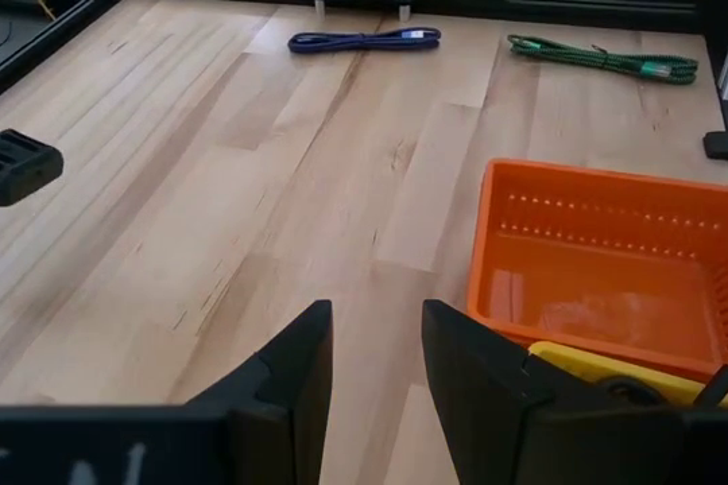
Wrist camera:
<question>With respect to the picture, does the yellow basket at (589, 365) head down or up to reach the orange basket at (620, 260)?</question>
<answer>Up</answer>
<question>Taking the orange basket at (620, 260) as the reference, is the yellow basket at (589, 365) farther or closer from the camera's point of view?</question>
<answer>Closer</answer>
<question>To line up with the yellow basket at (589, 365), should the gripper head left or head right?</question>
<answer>Right</answer>
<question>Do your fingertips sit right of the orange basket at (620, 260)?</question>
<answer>No</answer>
